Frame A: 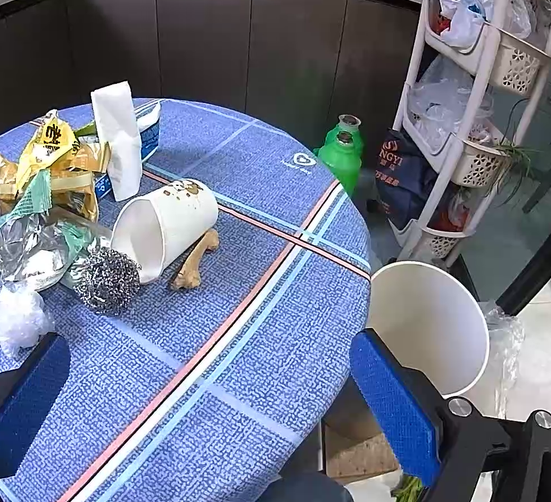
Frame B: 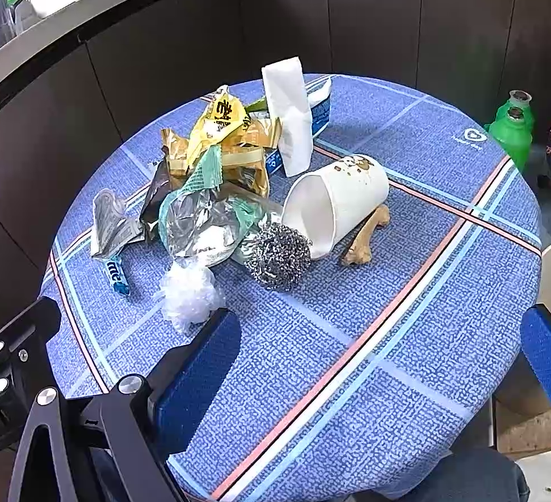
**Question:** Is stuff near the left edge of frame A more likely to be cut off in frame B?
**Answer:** no

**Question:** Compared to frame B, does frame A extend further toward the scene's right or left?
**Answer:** right

